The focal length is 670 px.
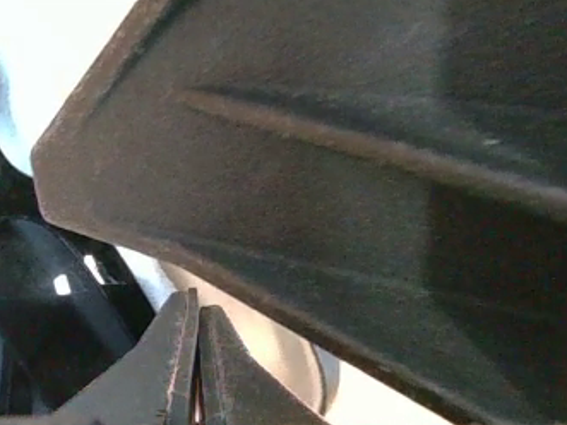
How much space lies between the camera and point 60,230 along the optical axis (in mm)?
138

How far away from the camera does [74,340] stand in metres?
0.139

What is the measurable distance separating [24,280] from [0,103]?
0.122 feet

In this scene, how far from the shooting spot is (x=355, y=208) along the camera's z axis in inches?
2.85

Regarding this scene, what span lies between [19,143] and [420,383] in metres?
0.100

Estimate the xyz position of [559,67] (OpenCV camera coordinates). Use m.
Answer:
(0.022, -0.011, 0.056)

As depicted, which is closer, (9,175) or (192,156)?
(192,156)

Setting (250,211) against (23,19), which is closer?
(250,211)

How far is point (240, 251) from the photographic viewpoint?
84mm

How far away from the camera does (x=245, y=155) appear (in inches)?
3.00

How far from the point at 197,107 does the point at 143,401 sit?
0.128 feet

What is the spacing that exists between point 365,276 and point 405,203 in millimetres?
12

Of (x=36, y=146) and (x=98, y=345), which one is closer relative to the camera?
(x=36, y=146)

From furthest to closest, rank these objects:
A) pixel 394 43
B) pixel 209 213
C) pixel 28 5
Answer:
pixel 28 5
pixel 209 213
pixel 394 43

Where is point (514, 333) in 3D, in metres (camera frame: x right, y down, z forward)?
(0.022, 0.012, 0.066)

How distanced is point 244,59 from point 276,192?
0.61 inches

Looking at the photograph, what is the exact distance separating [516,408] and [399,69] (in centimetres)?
3.3

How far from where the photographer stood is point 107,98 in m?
0.082

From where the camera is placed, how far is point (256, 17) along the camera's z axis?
0.067 m

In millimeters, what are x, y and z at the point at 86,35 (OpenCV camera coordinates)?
(-37, -33, 123)

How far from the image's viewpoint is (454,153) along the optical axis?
0.191 ft

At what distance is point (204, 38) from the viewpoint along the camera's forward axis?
72 mm

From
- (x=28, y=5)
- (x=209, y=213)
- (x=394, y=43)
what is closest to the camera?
(x=394, y=43)
